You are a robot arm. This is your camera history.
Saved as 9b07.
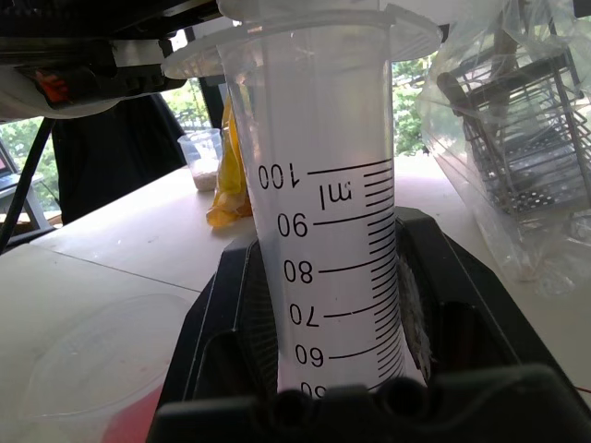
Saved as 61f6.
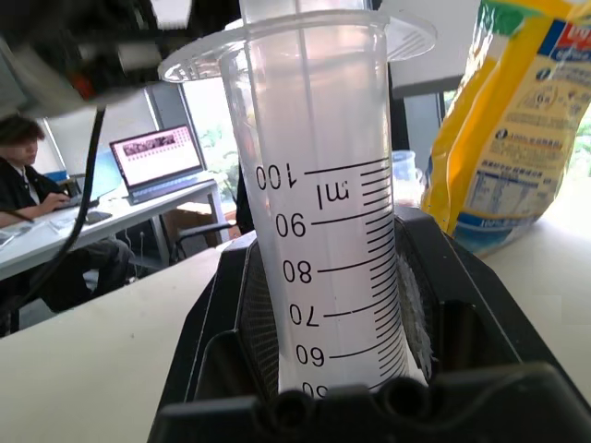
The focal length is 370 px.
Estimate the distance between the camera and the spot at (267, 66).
~6.9 cm.

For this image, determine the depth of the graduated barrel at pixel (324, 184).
~7.1 cm.

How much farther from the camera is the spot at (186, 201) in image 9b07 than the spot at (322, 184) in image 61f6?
54.3 cm.

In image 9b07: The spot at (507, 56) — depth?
~27.3 cm.

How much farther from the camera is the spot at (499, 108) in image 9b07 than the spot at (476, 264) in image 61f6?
20.9 cm.

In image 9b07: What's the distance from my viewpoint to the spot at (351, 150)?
~7.1 cm.

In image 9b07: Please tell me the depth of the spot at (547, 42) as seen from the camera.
~25.9 cm.

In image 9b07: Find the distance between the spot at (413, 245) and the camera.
~7.2 cm.

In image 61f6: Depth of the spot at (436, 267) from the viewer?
~6.6 cm.

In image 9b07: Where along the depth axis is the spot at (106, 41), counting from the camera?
~10.8 cm.

